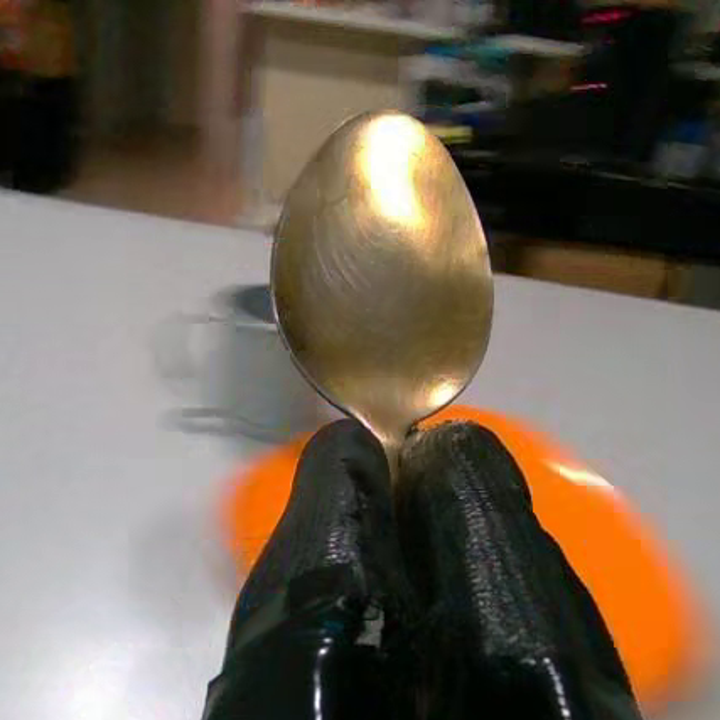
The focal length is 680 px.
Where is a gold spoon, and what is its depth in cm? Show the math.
Location: (381, 272)
Edge pixels: (302, 172), (470, 380)
Size in pixels = sqrt((470 - 302)^2 + (380 - 172)^2) = 267 px
Real size: about 4.6 cm
Distance = focal length * real size / size in pixels = 680 * 4.6 / 267 = 11.7 cm
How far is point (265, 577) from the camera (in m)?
0.065
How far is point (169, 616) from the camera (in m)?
0.306
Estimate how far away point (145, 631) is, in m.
0.297
